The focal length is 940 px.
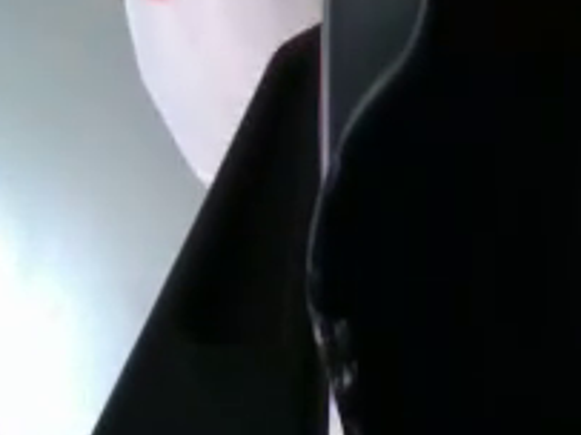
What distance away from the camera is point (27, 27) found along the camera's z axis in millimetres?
1845

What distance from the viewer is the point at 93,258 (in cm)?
171.8

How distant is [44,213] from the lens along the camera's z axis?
180.2 cm

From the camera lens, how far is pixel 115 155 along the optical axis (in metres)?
1.69

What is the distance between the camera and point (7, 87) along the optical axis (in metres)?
1.88

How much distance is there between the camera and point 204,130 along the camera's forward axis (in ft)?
1.24

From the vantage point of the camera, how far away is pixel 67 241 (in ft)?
5.78

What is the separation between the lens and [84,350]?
67.90 inches
